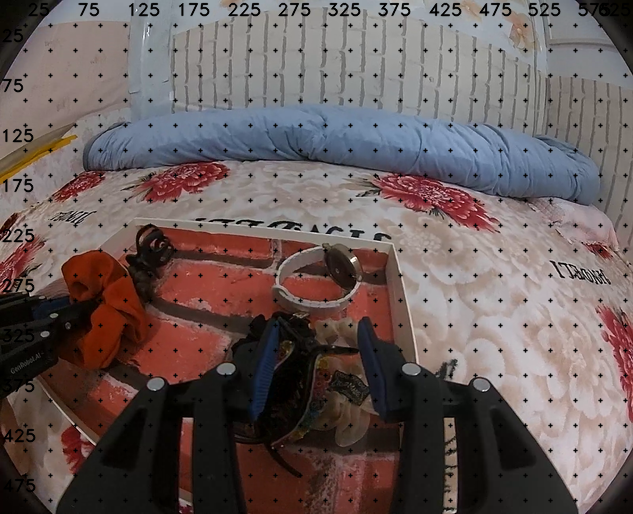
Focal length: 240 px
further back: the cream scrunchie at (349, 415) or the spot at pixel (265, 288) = spot at pixel (265, 288)
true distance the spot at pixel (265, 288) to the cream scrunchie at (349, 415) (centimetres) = 13.6
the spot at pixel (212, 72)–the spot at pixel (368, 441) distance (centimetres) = 125.5
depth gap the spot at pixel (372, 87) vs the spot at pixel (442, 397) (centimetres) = 71.8
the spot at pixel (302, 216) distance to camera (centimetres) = 33.4
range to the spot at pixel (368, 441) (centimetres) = 11.4
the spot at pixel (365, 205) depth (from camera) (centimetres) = 37.0
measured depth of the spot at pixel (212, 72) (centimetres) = 77.2
